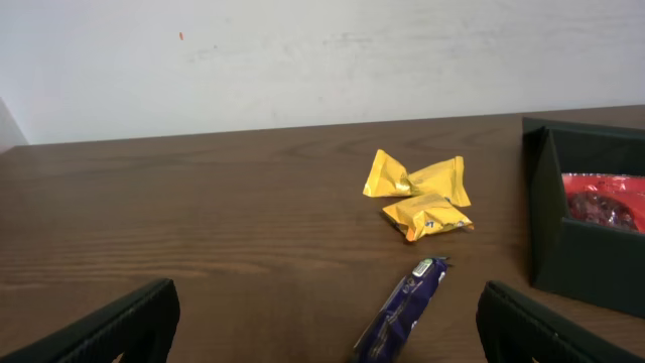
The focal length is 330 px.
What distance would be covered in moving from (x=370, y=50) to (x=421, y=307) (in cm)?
43.6

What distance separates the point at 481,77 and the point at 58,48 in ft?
2.340

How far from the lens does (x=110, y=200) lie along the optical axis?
428 millimetres

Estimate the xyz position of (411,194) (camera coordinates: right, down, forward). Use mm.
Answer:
(105, 14, 395)

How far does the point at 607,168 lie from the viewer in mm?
367

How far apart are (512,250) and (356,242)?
6.08 inches

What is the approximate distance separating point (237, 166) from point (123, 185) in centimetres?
15.9

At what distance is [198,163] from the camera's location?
50.1 cm

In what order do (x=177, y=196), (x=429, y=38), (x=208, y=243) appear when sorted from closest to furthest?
1. (x=208, y=243)
2. (x=177, y=196)
3. (x=429, y=38)

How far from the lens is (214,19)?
51.4 centimetres

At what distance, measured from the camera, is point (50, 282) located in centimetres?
31.3

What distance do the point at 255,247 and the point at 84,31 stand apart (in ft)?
1.543

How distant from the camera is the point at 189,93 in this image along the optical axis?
574 millimetres

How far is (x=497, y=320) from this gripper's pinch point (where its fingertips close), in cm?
4.7

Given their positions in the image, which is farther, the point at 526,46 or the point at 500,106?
the point at 500,106

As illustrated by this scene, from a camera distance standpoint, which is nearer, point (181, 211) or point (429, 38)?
point (181, 211)

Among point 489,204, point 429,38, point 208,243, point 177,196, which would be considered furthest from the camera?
point 429,38

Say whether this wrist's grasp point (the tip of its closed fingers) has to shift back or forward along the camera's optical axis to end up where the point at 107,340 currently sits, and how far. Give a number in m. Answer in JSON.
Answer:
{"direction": "back", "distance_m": 0.028}

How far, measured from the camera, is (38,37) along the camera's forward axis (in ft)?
1.701

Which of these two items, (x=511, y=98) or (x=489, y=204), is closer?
(x=489, y=204)

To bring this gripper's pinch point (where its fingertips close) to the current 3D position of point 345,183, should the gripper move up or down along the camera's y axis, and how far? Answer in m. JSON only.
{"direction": "up", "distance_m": 0.033}

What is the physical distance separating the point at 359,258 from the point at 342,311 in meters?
0.062

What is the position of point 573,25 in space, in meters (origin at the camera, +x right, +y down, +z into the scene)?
(0.414, -0.259, 0.536)

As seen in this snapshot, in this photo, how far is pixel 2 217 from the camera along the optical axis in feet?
1.336

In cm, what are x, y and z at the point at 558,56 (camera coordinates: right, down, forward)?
(40.7, -21.8, 56.2)

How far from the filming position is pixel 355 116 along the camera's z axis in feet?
1.994

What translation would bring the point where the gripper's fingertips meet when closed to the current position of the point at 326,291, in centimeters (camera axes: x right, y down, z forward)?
(0.3, 6.4, 19.6)
